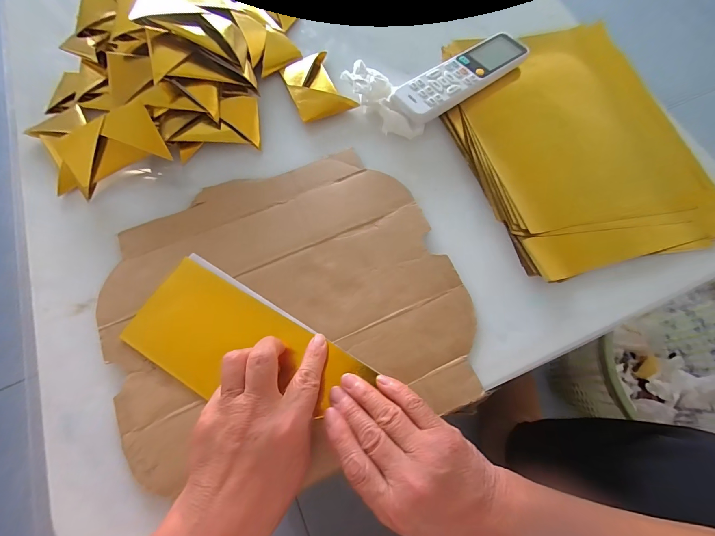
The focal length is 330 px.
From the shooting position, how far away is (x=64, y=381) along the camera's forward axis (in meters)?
0.284

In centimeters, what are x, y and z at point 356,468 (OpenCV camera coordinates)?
(-0.1, 13.9, 22.6)

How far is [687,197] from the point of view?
1.048 feet

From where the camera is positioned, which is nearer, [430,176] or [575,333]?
[575,333]

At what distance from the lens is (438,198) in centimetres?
33.5

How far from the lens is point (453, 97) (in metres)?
0.358

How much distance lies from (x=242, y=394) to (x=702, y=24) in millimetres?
2102

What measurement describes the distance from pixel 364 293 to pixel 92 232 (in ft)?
0.988

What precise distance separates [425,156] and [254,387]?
284 millimetres

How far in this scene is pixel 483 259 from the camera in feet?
1.010

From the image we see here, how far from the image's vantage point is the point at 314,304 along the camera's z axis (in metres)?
0.298

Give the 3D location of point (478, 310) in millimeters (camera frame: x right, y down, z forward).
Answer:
(111, 39, 300)

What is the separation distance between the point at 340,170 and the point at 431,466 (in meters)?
0.279

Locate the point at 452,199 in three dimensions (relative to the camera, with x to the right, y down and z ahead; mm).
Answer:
(97, -70, 331)

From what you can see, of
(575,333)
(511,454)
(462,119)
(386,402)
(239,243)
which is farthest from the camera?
(511,454)

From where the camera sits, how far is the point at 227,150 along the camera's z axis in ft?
1.193

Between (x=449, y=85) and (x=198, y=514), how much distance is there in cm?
43.6

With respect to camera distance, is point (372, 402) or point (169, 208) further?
point (169, 208)

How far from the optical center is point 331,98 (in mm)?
380

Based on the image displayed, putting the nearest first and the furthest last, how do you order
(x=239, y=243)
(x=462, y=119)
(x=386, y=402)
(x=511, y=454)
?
(x=386, y=402) → (x=239, y=243) → (x=462, y=119) → (x=511, y=454)

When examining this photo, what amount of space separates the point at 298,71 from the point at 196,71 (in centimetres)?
11.6

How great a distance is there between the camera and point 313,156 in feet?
1.179
